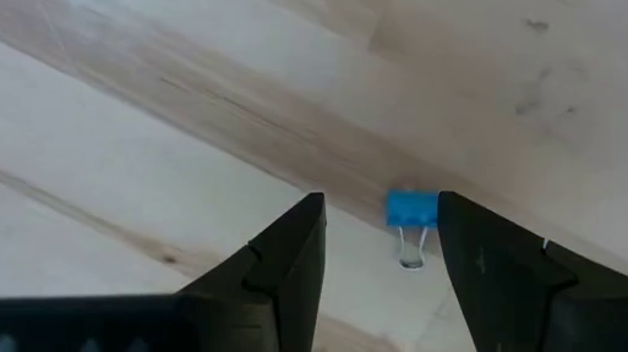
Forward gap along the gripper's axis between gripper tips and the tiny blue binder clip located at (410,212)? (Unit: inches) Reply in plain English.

Approx. 0.3in.

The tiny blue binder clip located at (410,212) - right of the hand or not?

yes

